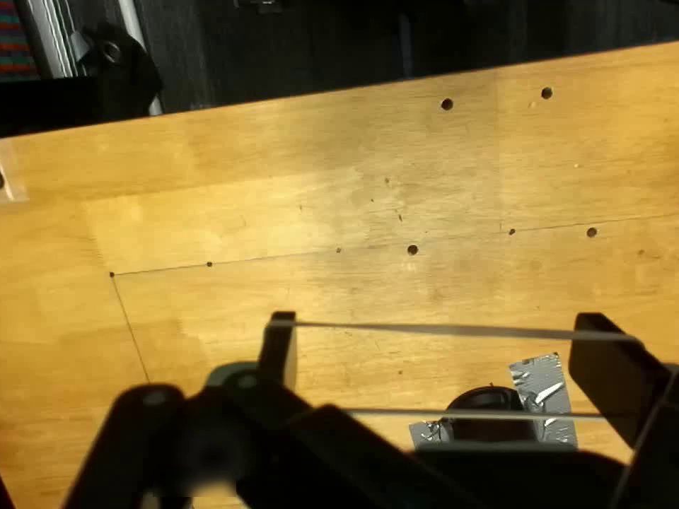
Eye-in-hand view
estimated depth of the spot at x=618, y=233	0.461 meters.
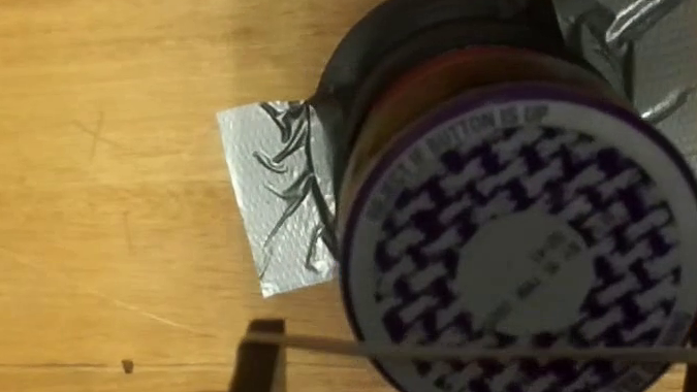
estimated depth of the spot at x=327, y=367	0.289 meters.
